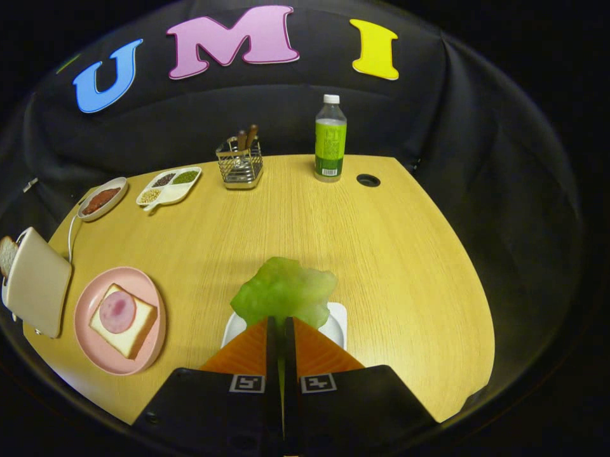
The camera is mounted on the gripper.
**Question:** Please tell me whether the white tray @ (338, 324) or the divided dish @ (169, 185) is farther from the camera.
**Answer:** The divided dish is deeper.

**Question:** How far apart, point to point, are the divided dish @ (169, 185) and the white tray @ (338, 324)?
**Answer:** Estimated: 51.2cm.

**Question:** What's the depth of the bread @ (130, 339) in this frame?
**Answer:** Estimated at 15.9cm.

**Question:** Tell me the distance from the viewpoint to point (329, 146).
**Answer:** Estimated at 38.4cm.

**Question:** Which is further into the scene, point (377, 134) or point (186, 265)?
**Answer:** Point (377, 134), it's more distant.

**Question:** Point (176, 266) nearer to the lens than point (332, 210)?
**Answer:** Yes

